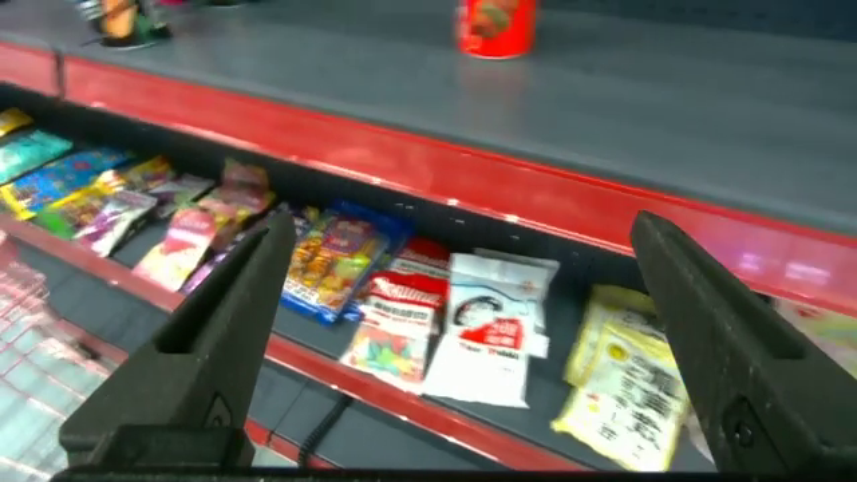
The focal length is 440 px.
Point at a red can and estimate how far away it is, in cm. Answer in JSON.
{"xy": [498, 27], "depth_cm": 36.3}
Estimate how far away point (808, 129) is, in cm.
30.0
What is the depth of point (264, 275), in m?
0.10
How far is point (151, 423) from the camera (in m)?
0.06
